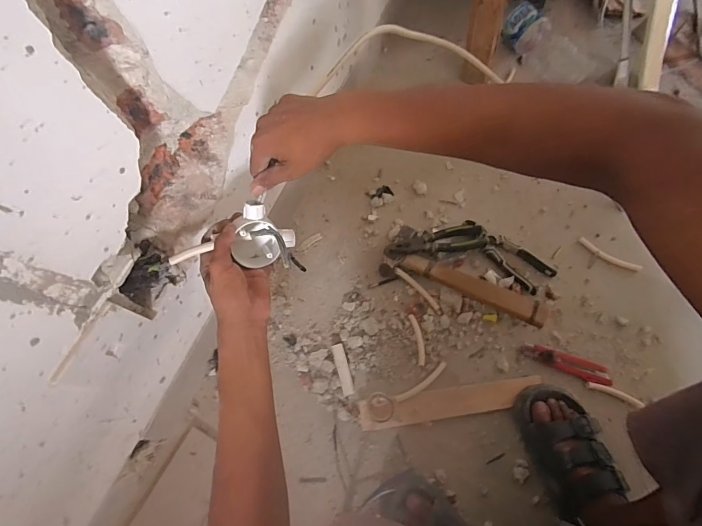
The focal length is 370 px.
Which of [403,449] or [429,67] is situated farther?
[429,67]

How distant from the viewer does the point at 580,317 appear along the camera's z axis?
68.2 cm

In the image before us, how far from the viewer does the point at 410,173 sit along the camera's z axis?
806 mm

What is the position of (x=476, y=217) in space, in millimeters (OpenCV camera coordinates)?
(257, -94, 761)

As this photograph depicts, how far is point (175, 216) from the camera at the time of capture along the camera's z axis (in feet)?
1.562

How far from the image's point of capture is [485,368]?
2.108 feet

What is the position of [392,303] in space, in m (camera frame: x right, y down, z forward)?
(0.078, 0.076, 0.701)

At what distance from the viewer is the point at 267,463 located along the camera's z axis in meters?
0.372

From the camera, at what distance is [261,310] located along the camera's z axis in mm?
417

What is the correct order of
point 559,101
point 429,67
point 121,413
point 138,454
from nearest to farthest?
1. point 559,101
2. point 121,413
3. point 138,454
4. point 429,67

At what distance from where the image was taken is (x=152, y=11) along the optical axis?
1.002 ft

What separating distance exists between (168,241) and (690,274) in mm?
501

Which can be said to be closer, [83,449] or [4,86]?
[4,86]

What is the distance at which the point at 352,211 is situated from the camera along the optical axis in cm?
77.1

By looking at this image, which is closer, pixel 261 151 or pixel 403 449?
pixel 261 151

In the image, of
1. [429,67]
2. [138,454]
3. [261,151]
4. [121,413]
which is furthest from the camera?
[429,67]

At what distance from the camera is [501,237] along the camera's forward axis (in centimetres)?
72.9

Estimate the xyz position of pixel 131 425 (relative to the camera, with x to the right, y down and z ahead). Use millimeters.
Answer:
(-291, 216, 493)

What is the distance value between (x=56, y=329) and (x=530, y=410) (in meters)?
0.636

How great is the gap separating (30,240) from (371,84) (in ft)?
2.540

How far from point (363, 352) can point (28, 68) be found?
555mm

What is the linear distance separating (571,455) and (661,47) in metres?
0.808

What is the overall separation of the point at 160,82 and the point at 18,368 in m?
0.274
